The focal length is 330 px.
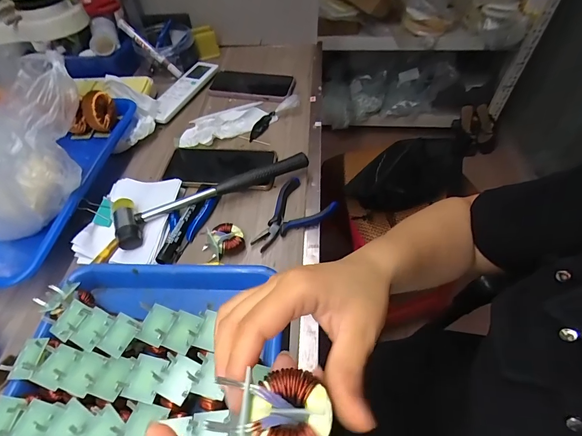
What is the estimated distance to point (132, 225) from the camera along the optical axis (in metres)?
0.404

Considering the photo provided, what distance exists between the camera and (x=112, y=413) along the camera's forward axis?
270 mm

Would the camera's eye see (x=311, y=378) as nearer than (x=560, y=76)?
Yes

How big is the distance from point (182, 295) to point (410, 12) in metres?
1.316

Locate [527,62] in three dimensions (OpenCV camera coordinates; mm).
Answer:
(939, -618, 1301)

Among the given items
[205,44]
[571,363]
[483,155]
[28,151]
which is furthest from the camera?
[483,155]

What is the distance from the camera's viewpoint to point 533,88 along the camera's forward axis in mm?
1356

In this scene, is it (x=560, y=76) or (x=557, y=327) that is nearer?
(x=557, y=327)

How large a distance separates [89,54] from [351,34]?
0.951m

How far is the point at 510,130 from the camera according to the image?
148.7 cm

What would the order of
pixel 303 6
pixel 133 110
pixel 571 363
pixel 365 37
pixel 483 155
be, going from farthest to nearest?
pixel 483 155 > pixel 365 37 > pixel 303 6 > pixel 133 110 > pixel 571 363

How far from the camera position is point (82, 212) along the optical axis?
0.426 meters

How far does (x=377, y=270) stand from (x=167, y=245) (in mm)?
274

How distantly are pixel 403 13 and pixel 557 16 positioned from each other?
1.735 ft

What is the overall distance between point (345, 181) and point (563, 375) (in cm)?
56.6

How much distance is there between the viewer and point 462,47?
1.254 meters

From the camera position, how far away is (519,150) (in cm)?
152.9

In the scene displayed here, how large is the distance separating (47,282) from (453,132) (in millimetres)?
1645

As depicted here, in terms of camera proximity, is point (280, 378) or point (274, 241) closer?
point (280, 378)

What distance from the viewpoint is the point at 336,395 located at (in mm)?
158

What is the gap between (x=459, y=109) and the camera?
4.863 ft

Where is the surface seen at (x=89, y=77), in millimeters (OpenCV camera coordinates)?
(-395, -275, 637)

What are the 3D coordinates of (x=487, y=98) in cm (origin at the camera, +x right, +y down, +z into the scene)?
(85.5, -52.0, 142.6)
